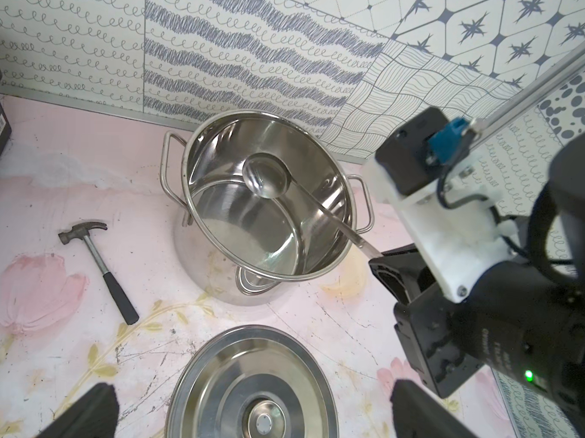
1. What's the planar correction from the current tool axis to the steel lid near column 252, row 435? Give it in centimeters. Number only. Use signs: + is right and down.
-0.2, 32.8
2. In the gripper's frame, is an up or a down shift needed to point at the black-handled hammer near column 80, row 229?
down
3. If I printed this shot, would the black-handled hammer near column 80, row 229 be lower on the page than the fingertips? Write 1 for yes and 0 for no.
0
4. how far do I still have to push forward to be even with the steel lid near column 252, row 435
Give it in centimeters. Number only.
17.9
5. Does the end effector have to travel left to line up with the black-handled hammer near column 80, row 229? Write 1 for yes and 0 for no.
1
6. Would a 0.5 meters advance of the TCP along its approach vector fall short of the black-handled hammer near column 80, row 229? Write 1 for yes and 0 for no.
0
